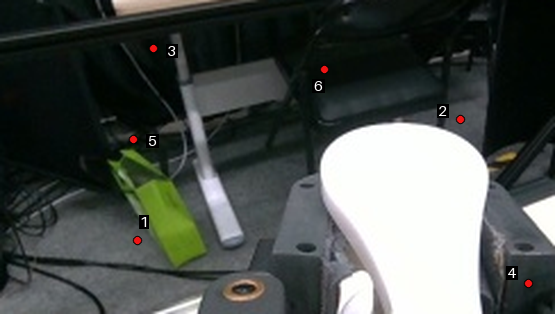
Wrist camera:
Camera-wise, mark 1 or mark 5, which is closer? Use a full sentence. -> In this photo, of mark 1 and mark 5, the one closer to the camera is mark 1.
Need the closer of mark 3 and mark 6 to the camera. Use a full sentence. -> Depth-wise, of mark 3 and mark 6, the nearer is mark 6.
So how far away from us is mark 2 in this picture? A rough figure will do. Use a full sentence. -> The distance from the camera to mark 2 is 2.0 m.
